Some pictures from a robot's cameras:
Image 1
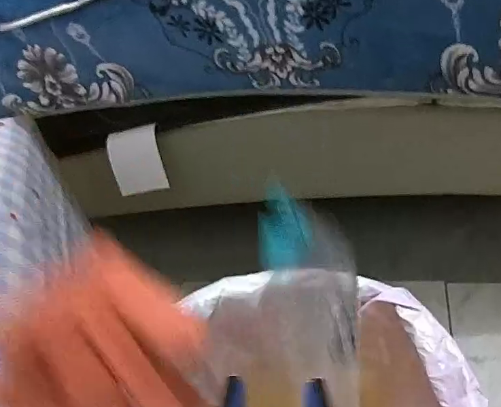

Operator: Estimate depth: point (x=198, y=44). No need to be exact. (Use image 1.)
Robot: The camera is 45 cm from point (x=198, y=44).
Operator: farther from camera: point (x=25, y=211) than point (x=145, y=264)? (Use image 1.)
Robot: no
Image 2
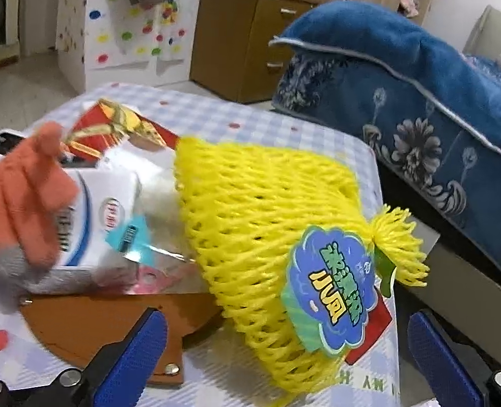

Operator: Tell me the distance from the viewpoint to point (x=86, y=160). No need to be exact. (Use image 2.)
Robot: It's roughly 23 cm from the lens.
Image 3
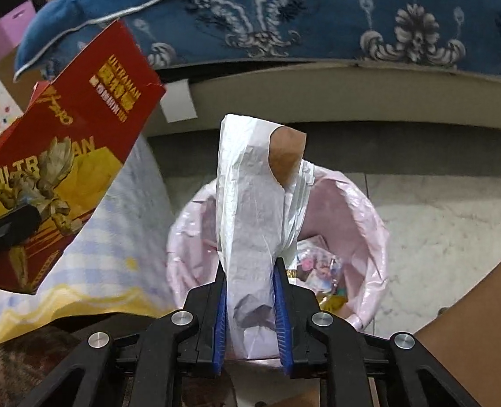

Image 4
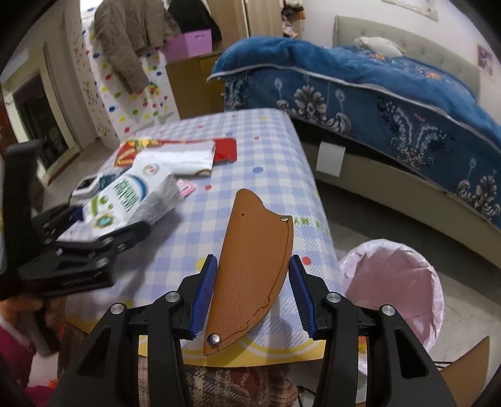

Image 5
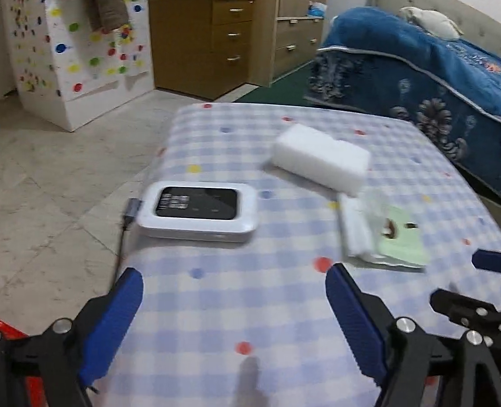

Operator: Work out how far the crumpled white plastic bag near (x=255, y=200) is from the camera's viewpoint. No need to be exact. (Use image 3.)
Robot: That's 12 cm.
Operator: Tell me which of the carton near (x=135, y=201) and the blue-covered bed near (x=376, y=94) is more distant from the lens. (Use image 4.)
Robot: The blue-covered bed, it's more distant.
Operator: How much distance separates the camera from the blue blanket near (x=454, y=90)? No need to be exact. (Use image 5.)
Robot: Roughly 42 cm.
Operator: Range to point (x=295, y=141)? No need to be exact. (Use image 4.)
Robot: Close to 35 cm.
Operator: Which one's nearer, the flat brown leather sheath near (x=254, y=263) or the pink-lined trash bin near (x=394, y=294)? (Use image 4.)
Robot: The flat brown leather sheath, I think.
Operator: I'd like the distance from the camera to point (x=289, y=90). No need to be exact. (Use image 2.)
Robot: It's about 62 cm away.
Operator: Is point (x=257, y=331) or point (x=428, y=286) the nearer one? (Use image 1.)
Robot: Point (x=257, y=331), it seems.
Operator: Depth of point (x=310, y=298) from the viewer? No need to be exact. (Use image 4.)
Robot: Estimated at 8 cm.
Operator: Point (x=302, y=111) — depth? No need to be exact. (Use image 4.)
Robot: Its depth is about 49 cm.
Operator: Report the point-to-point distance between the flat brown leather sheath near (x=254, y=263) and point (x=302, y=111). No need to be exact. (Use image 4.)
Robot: Approximately 51 cm.
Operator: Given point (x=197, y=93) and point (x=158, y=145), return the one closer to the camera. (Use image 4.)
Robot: Should be point (x=158, y=145).
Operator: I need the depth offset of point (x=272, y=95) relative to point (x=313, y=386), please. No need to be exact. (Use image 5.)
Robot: By about 137 cm.
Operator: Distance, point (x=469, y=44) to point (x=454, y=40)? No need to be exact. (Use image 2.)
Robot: About 16 cm.
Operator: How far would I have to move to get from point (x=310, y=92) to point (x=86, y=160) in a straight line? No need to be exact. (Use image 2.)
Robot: Looks like 47 cm.
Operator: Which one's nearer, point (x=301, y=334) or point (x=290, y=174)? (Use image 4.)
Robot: Point (x=301, y=334) is nearer.
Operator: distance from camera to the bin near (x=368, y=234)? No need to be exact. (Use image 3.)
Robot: It's about 30 cm away.
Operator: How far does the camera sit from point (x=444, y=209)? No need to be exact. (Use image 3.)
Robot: Somewhere near 56 cm.
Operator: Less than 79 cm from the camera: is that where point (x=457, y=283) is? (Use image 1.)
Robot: yes
